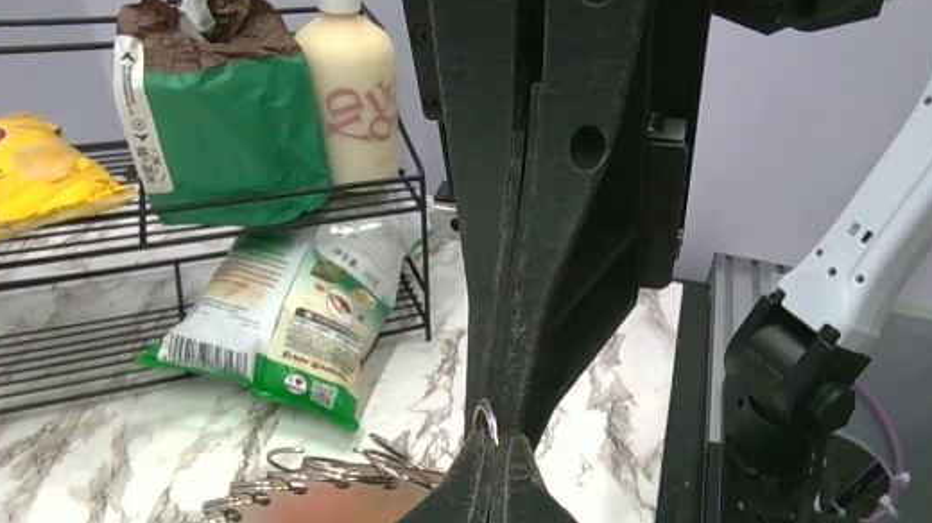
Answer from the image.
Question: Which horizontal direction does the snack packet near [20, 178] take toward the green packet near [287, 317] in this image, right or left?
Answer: right

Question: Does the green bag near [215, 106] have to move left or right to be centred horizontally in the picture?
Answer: right

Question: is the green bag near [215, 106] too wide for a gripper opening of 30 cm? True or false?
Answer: False

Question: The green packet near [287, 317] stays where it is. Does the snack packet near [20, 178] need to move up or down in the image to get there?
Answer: down

